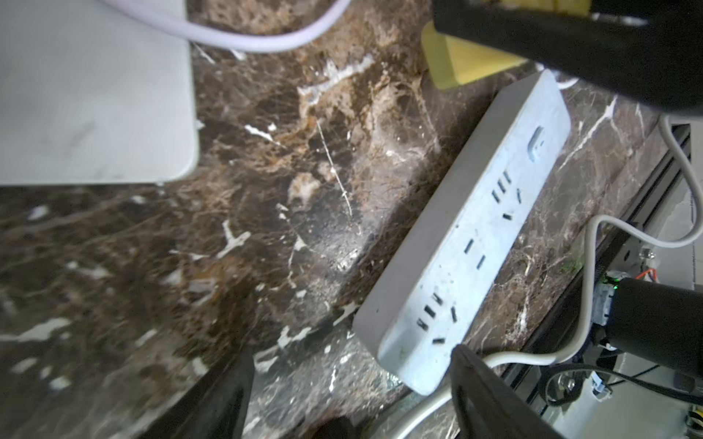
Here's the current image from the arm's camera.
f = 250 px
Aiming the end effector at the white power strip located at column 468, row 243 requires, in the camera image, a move up.
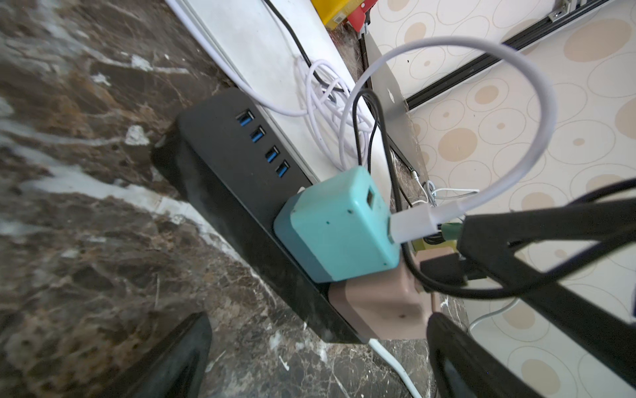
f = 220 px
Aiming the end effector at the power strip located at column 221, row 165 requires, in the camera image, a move up.
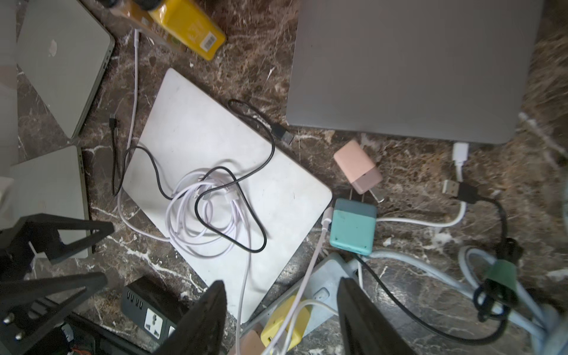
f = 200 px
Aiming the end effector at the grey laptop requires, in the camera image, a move up.
